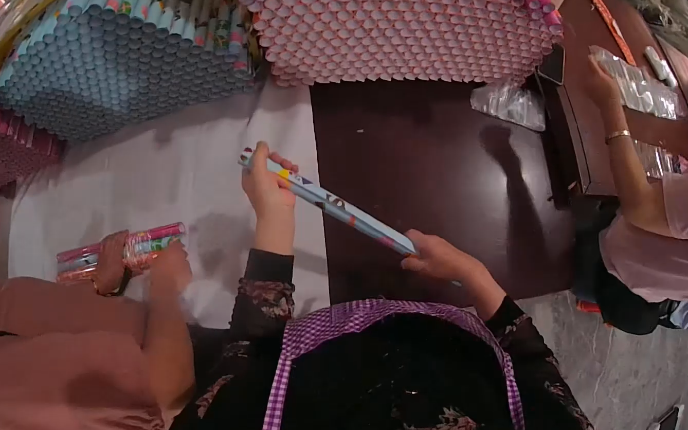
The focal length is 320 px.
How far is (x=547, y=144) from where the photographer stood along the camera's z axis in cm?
66.7

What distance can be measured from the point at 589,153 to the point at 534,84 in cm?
25.7

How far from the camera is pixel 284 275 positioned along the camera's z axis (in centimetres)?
45.3

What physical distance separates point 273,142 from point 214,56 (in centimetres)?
23.7

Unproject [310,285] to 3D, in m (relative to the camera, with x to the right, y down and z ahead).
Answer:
(-0.067, 0.142, 0.622)

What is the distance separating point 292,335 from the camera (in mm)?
293

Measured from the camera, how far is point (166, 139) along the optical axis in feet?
2.259

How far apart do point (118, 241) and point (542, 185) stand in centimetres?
103.3

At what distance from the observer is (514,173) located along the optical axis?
2.250 feet

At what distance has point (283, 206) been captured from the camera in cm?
45.4

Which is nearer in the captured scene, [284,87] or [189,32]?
[189,32]

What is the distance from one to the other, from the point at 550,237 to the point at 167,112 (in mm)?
1005

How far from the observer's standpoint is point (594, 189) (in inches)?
22.89

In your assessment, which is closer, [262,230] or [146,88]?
[262,230]

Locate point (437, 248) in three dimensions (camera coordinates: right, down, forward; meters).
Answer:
(0.149, 0.052, 0.486)

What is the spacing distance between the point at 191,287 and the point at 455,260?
528 mm

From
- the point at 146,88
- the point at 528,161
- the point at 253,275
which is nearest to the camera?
the point at 253,275

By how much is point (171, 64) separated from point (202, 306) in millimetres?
514

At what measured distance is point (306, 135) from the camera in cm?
67.9

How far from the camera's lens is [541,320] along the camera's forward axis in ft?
4.306

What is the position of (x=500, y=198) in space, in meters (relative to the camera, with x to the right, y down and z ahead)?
(0.365, -0.044, 0.678)

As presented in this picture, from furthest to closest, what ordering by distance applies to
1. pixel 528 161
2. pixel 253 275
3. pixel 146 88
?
pixel 528 161 > pixel 146 88 > pixel 253 275
